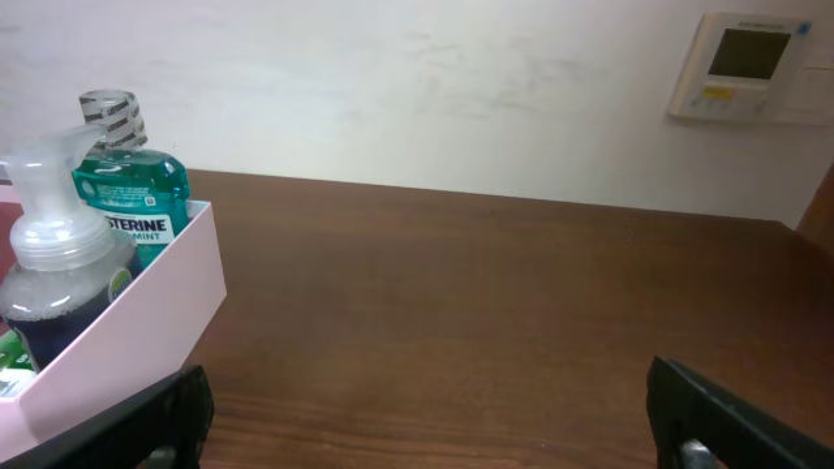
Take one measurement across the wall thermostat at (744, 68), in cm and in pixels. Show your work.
Actual size ≈ 13.6 cm
Edge pixels: (685, 63), (795, 73)
Size in pixels = √((795 − 685)² + (73 − 63)²) = 110 px
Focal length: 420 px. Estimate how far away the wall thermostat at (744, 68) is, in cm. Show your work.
Depth = focal length × actual size ÷ size in pixels = 420 × 13.6 ÷ 110 = 51.9 cm
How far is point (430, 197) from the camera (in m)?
0.604
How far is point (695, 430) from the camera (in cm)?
7.8
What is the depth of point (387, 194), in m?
0.600
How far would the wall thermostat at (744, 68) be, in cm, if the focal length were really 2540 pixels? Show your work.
Depth = focal length × actual size ÷ size in pixels = 2540 × 13.6 ÷ 110 = 314.0 cm
